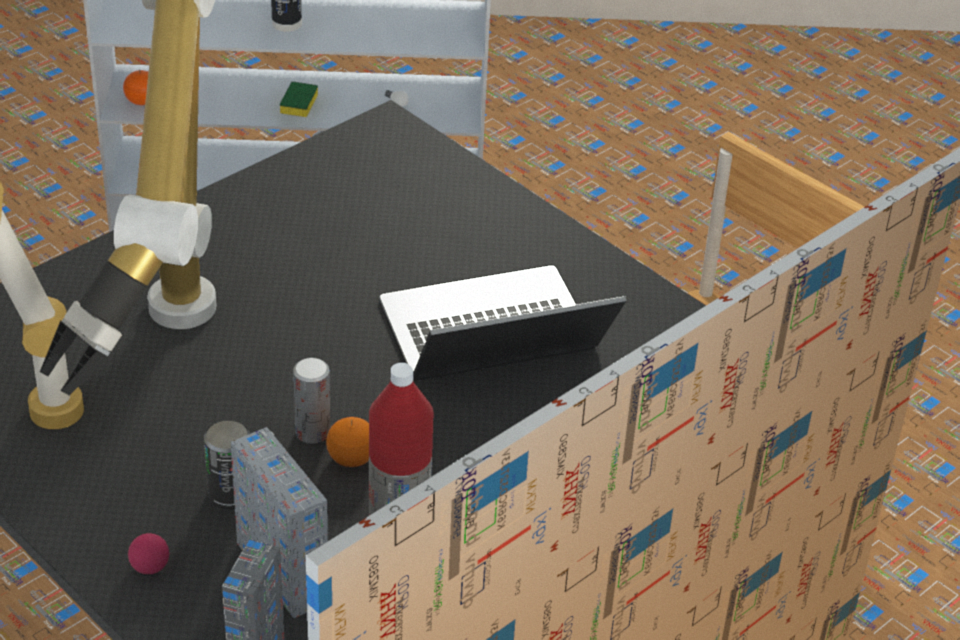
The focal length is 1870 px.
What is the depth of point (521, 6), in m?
5.57
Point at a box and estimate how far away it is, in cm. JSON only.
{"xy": [278, 509], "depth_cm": 247.0}
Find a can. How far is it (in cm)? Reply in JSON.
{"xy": [312, 400], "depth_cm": 277.3}
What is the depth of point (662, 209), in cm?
487.5
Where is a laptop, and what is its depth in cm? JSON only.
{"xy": [497, 334], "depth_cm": 284.6}
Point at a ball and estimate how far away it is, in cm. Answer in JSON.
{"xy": [148, 553], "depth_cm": 258.7}
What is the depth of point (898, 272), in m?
2.61
